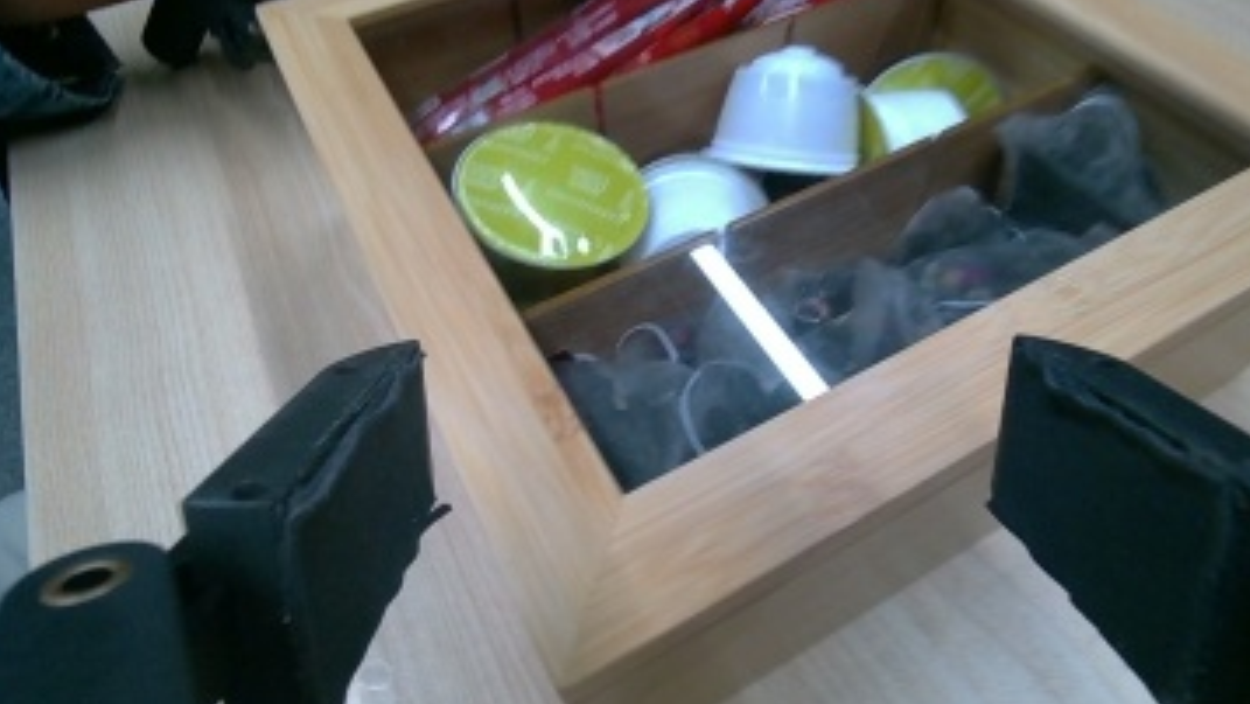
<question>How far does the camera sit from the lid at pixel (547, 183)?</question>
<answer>Roughly 207 millimeters.</answer>
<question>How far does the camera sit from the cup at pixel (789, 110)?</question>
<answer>Roughly 224 millimeters.</answer>
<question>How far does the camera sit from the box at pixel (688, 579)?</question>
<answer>Roughly 128 millimeters.</answer>
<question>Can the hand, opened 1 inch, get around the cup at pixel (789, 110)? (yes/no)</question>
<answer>No.</answer>
